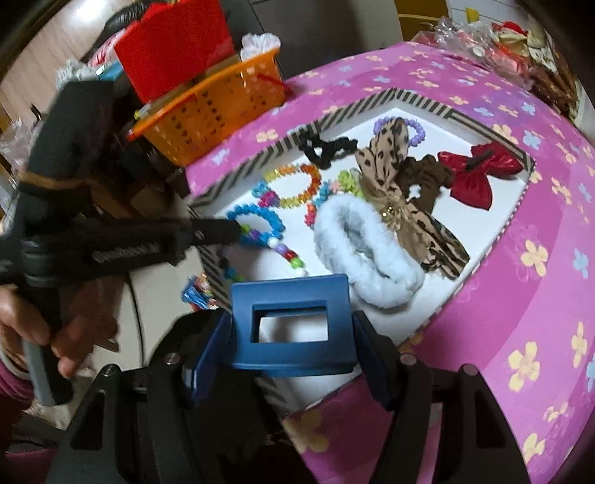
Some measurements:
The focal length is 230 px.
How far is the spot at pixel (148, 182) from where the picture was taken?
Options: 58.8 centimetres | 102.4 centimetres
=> 102.4 centimetres
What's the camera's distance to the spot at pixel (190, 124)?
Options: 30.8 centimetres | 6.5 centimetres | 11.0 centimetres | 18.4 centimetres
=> 30.8 centimetres
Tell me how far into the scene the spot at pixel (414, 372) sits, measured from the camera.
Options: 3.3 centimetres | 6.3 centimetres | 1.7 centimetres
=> 6.3 centimetres
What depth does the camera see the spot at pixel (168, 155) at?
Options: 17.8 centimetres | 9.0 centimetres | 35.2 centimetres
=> 35.2 centimetres
